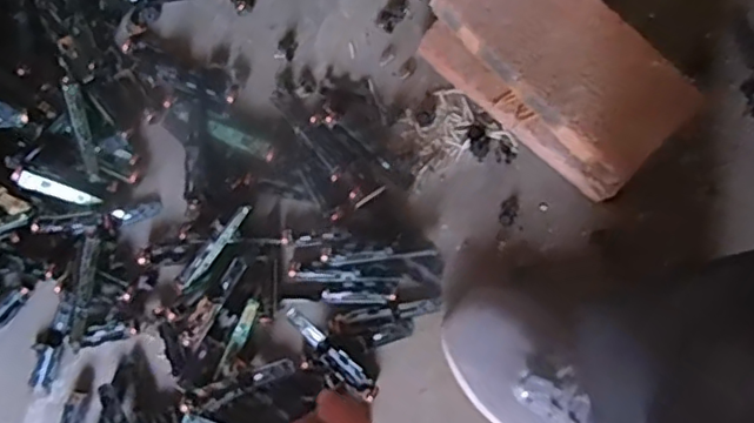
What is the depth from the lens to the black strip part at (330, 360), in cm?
63.1
